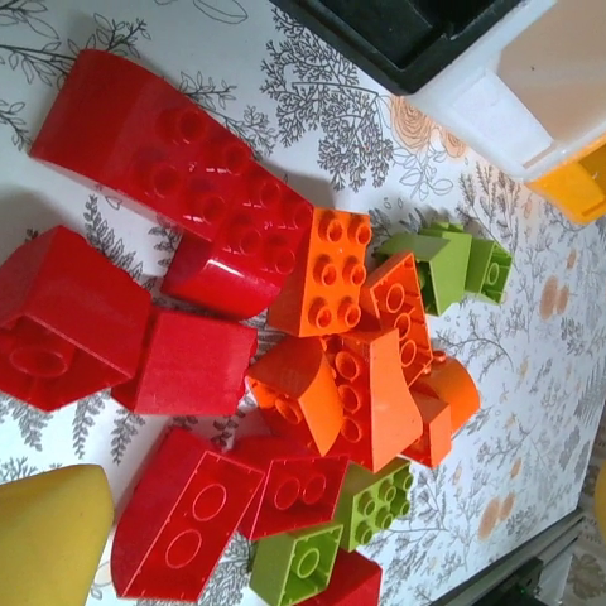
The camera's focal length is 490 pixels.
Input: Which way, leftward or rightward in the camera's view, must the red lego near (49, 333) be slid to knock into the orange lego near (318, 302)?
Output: rightward
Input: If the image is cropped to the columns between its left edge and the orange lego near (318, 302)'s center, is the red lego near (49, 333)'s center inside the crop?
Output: yes
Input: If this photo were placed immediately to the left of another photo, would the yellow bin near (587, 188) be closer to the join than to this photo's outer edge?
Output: yes
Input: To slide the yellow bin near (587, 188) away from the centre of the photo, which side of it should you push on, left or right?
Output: left
